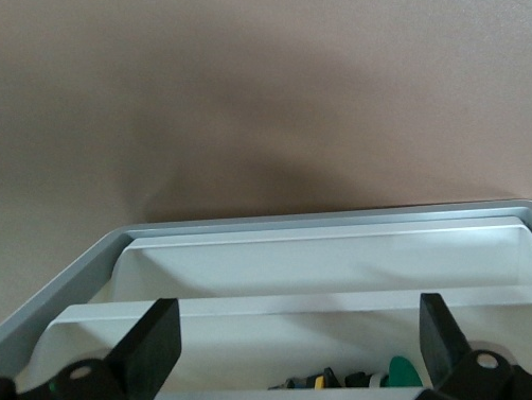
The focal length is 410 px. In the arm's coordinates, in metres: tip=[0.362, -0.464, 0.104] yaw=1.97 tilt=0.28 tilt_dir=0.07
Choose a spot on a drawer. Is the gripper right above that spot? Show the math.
Drawer: pixel (326, 316)
Spot straight below the gripper: (327, 188)
Offset right in the image ≈ 0.009 m
Offset up in the image ≈ -0.021 m
Image right, in the arm's axes = (cos(yaw), sin(yaw)) = (cos(1.97), sin(1.97)) = (-0.389, 0.921)
Image up, in the arm's axes = (-sin(yaw), cos(yaw)) = (-0.921, -0.389)
Move = offset right × image right + offset up × image up = 0.009 × (-0.389, 0.921) + (-0.021) × (-0.921, -0.389) = (0.016, 0.016) m
Goal = tip + move = (0.362, -0.464) + (0.016, 0.016) = (0.378, -0.448) m
Length of the move = √(0.016² + 0.016²) = 0.023 m
Lined up (within 0.02 m)? 0.023 ≥ 0.02, so no
